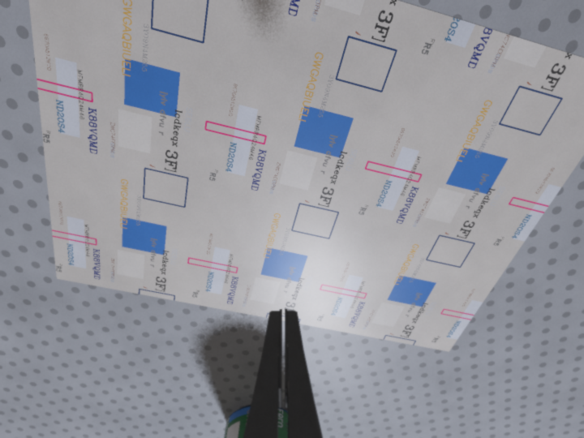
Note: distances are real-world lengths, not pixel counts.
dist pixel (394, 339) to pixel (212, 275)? 148 millimeters
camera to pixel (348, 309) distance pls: 250 millimeters
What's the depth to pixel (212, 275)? 236 millimeters
